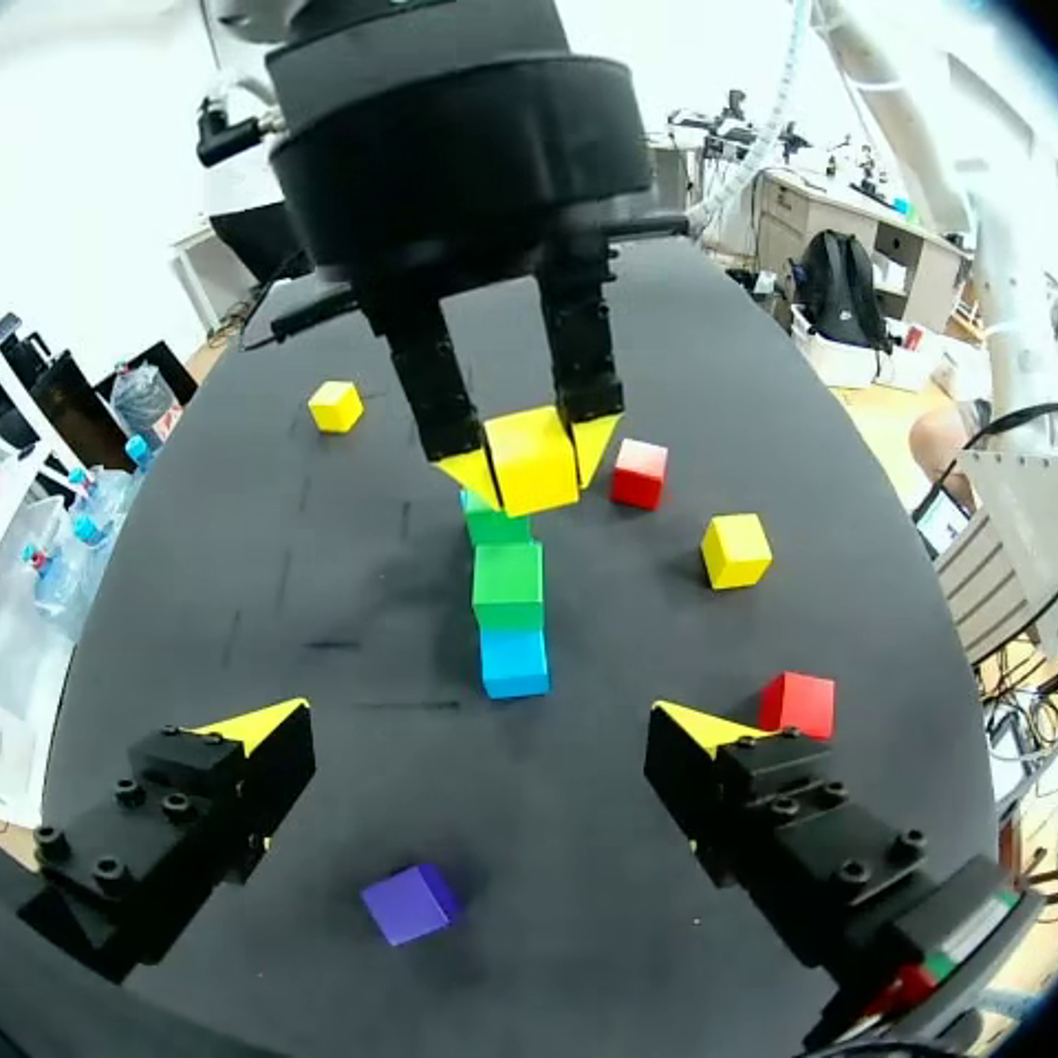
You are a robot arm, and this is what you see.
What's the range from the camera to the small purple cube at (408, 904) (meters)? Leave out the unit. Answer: 0.147
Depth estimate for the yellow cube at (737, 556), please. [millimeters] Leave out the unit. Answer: 217
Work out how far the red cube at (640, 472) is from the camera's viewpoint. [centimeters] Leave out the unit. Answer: 26.0
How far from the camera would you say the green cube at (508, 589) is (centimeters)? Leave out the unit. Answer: 19.6
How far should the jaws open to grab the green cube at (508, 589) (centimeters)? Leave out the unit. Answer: 2.8
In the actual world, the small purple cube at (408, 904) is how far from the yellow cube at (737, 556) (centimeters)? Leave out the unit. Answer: 22.9
